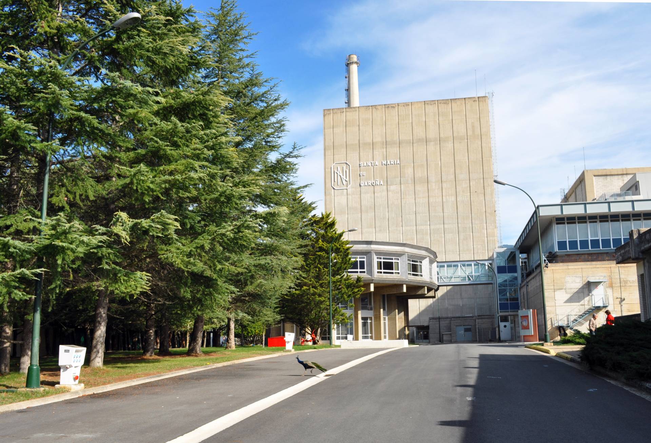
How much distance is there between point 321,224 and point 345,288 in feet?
18.5

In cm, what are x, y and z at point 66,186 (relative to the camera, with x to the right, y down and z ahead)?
(-759, -101, 1669)

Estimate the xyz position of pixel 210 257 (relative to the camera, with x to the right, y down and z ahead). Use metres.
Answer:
(-3.92, 1.21, 19.39)

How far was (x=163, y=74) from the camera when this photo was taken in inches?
838

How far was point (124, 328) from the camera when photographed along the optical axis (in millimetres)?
45094

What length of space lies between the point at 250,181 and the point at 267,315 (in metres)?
14.4

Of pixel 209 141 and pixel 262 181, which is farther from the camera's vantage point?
pixel 262 181

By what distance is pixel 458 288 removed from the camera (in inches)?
3130

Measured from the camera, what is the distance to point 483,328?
77.1 meters

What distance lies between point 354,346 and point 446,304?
38977 millimetres

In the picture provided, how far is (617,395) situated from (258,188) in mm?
14887

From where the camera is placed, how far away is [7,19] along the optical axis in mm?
16656

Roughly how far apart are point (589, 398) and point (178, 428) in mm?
7545

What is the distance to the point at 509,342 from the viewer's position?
170 ft

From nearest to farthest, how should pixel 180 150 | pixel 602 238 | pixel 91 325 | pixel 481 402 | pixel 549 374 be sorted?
pixel 481 402 < pixel 549 374 < pixel 180 150 < pixel 91 325 < pixel 602 238

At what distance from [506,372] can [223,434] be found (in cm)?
944

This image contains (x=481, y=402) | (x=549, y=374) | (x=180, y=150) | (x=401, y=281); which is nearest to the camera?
(x=481, y=402)

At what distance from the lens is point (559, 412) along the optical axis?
9328 mm

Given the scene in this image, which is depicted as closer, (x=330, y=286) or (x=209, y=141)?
(x=209, y=141)

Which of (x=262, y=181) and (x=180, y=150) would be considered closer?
(x=180, y=150)

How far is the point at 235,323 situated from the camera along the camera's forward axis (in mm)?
47781

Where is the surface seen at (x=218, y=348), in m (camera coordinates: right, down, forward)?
(-8.64, 10.24, 46.00)

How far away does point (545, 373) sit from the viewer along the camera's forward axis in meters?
15.2
